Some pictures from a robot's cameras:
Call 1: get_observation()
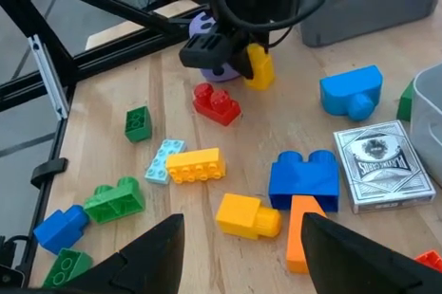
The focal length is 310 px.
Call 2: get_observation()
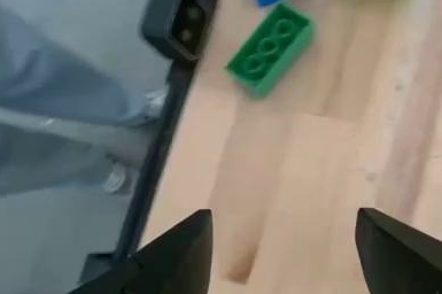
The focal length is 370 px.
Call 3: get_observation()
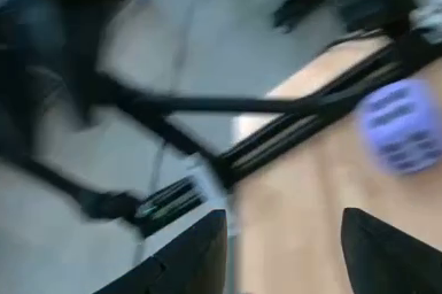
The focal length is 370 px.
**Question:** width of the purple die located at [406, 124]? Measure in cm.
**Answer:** Roughly 8.5cm

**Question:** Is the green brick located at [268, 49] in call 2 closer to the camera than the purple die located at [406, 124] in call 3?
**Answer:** Yes

